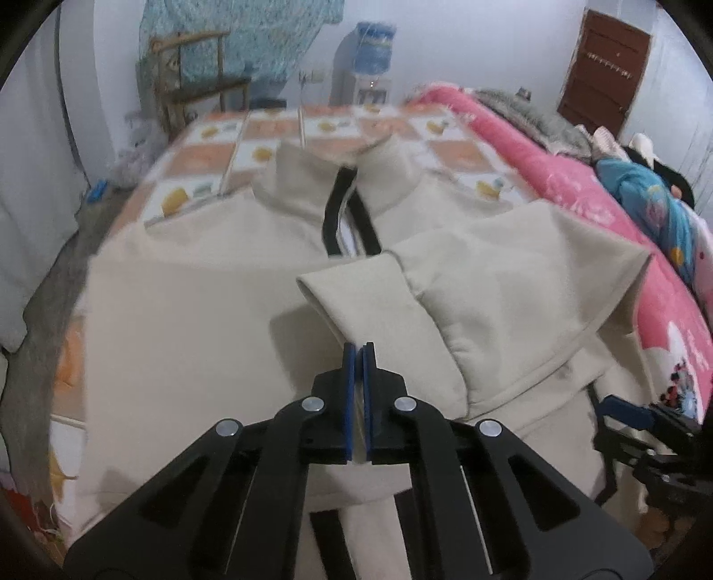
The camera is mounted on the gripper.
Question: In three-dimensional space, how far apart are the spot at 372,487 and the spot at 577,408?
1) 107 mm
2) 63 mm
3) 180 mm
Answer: 3

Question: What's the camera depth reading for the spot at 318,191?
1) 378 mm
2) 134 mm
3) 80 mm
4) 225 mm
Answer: 4

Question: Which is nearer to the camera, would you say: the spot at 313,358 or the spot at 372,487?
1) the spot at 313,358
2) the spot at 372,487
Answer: 2

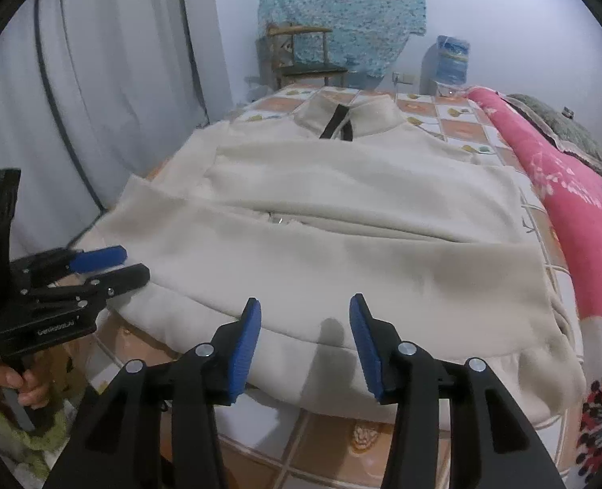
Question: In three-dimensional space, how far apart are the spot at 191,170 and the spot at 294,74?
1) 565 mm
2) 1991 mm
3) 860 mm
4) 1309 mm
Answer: 4

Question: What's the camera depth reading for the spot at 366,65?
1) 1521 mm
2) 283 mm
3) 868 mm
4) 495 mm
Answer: 1

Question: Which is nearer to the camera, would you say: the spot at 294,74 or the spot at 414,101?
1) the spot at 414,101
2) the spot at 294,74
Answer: 1

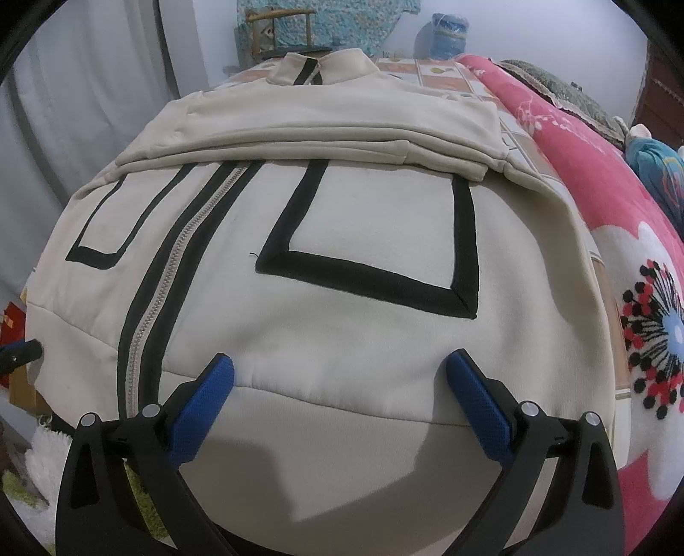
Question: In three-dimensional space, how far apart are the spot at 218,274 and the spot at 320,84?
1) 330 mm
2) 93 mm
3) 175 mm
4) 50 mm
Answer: 1

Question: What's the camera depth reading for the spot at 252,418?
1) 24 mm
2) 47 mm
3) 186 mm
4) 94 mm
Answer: 4

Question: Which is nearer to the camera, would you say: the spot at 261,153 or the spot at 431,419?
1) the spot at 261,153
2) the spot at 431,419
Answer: 2

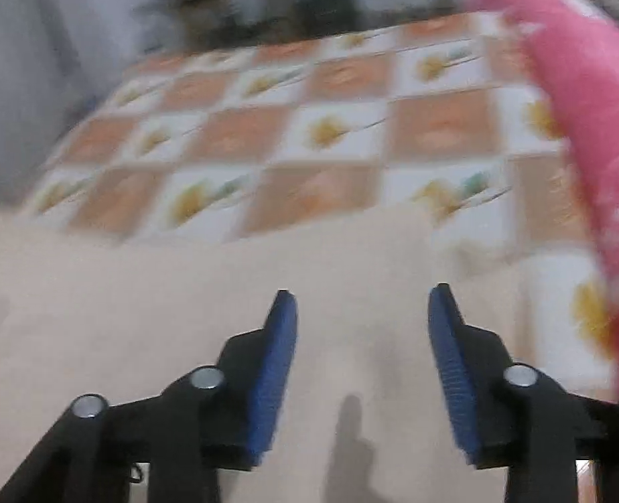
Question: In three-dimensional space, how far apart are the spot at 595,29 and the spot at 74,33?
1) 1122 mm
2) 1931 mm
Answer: 2

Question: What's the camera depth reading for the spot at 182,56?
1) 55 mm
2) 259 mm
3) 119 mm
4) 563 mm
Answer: 4

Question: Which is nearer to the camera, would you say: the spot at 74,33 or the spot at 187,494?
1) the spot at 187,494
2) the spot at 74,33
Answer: 1

